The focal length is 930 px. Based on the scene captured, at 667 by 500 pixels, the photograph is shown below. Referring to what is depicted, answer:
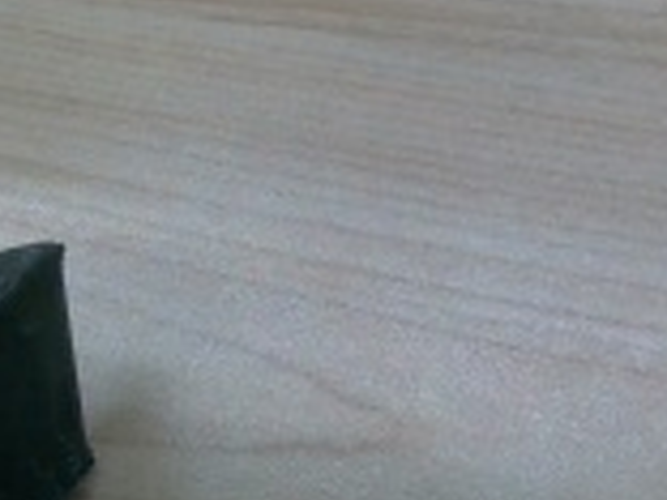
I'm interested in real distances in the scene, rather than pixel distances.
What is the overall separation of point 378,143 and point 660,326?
1.56 inches

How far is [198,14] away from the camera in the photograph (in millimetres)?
124

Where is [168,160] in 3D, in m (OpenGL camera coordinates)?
(-0.019, 0.011, -0.115)

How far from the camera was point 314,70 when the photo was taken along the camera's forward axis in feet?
0.388

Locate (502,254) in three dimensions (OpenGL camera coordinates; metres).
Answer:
(0.019, 0.000, -0.105)

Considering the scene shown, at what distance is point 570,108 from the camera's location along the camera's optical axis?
11.2 cm

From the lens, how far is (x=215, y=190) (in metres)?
0.113

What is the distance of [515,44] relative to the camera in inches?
4.58

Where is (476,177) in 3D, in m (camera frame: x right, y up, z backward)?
(0.017, 0.009, -0.109)

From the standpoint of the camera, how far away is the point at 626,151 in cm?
10.8

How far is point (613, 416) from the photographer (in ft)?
0.313

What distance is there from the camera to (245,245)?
0.109m

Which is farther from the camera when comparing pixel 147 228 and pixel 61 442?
pixel 147 228

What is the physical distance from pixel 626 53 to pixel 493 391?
4.7 cm

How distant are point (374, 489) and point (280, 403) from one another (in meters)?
0.014

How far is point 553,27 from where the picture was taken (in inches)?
4.61

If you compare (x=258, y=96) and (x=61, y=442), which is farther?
(x=258, y=96)

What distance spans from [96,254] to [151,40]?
3.0 cm

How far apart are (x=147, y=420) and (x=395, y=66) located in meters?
0.052

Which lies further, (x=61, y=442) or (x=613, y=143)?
(x=613, y=143)

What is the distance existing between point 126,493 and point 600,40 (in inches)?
3.04
